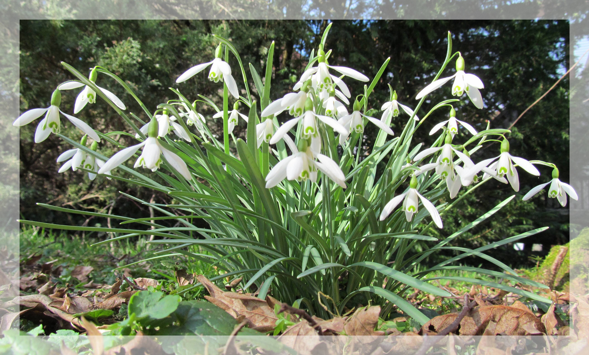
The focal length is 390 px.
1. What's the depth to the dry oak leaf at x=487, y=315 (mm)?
Depth: 165 mm.
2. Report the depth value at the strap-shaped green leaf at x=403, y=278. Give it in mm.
170 mm, roughly.
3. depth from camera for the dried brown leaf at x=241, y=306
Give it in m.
The dried brown leaf at x=241, y=306 sits about 0.172 m away.
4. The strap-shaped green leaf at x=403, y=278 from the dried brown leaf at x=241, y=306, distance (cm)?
The distance is about 7.2 cm.
